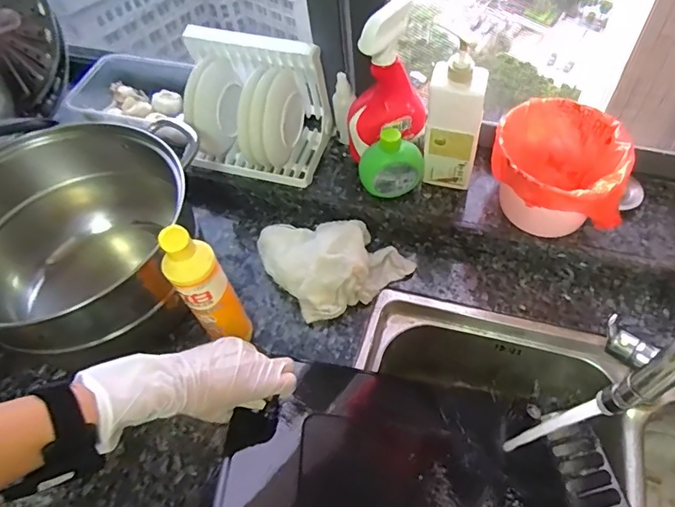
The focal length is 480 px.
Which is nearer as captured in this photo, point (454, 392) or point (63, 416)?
point (63, 416)

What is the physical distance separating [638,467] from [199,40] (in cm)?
84.8

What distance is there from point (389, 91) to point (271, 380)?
0.416 m

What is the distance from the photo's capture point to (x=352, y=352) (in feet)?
2.220

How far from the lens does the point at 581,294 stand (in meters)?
0.680

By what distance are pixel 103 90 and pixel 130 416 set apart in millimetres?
669

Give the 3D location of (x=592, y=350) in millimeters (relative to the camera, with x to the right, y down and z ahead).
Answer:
(362, 137, 640)

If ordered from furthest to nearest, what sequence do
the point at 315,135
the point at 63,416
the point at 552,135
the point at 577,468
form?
the point at 315,135
the point at 552,135
the point at 577,468
the point at 63,416

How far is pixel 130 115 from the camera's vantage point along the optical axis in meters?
0.871

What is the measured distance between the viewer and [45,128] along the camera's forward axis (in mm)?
715

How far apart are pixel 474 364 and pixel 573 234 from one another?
257 millimetres

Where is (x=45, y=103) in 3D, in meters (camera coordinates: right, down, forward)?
(-0.465, -0.246, 0.865)

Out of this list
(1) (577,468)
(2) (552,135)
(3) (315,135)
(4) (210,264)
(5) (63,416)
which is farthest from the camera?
(3) (315,135)

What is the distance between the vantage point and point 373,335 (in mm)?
692

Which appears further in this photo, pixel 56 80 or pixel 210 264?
pixel 56 80

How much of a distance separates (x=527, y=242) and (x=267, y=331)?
1.314 feet

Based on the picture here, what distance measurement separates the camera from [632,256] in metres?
0.648

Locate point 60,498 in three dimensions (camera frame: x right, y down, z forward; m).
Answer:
(-0.312, 0.281, 0.631)

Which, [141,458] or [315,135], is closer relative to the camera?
[141,458]

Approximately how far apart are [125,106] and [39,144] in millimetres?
200

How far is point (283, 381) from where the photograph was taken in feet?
1.762

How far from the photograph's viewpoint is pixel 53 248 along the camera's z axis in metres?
0.789

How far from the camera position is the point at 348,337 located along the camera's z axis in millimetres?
690
